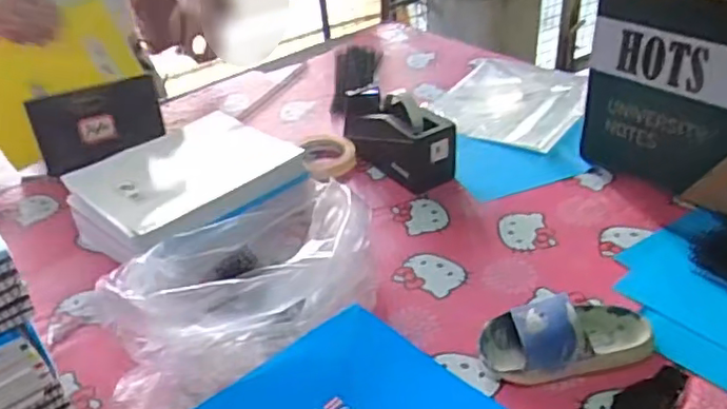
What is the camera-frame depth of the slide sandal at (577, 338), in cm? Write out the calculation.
Edge pixels: (479, 357), (647, 320)
Physical size parallel to the image plane ≈ 17.5 cm
Size in pixels = √((647 - 479)² + (357 - 320)²) = 172 px
Focal length ≈ 650 px
Depth = focal length · physical size / size in pixels = 650 · 17.5 / 172 = 66.1 cm
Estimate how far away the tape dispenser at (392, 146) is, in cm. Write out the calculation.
Edge pixels: (344, 102), (455, 171)
Physical size parallel to the image plane ≈ 20.0 cm
Size in pixels = √((455 - 344)² + (171 - 102)²) = 131 px
Depth = focal length · physical size / size in pixels = 650 · 20.0 / 131 = 99.2 cm
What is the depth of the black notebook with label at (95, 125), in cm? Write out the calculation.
Edge pixels: (36, 140), (159, 102)
Physical size parallel to the image plane ≈ 21.3 cm
Size in pixels = √((159 - 36)² + (140 - 102)²) = 129 px
Depth = focal length · physical size / size in pixels = 650 · 21.3 / 129 = 107.3 cm
